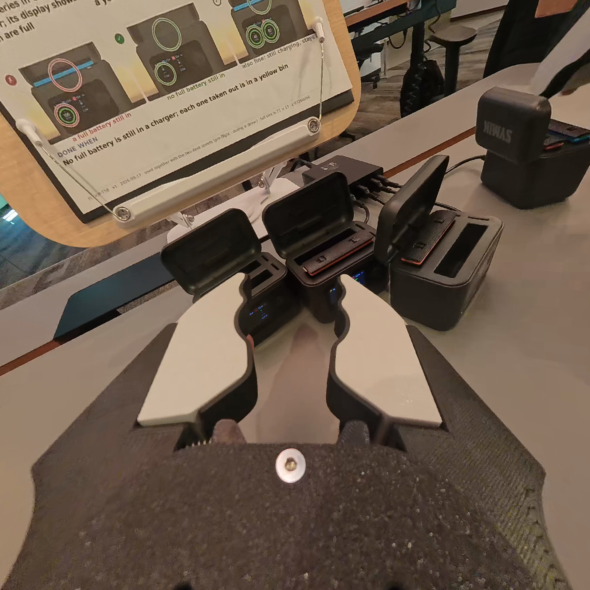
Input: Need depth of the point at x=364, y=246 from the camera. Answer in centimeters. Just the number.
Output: 18.6
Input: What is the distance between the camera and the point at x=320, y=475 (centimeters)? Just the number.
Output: 4.8
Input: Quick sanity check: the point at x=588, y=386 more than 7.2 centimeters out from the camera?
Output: yes
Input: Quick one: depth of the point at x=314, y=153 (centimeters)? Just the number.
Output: 234.6
